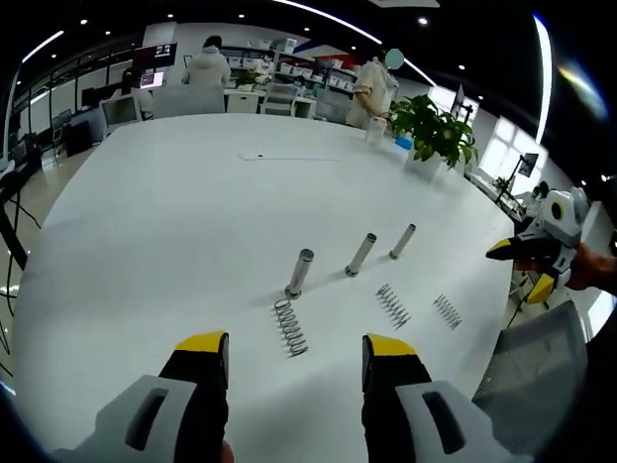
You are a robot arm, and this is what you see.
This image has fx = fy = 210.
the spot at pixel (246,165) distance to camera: 41 cm
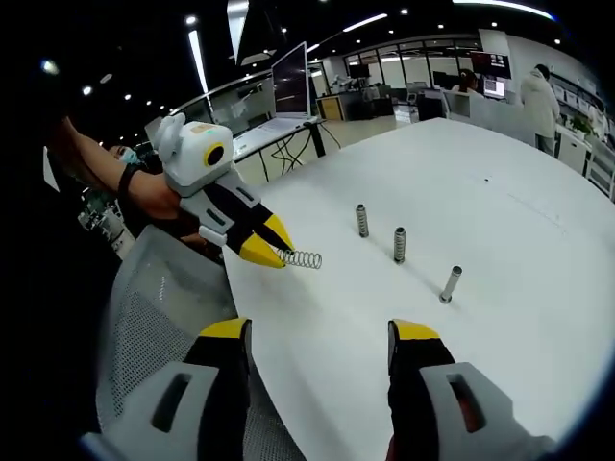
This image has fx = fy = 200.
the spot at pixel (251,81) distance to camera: 449 cm
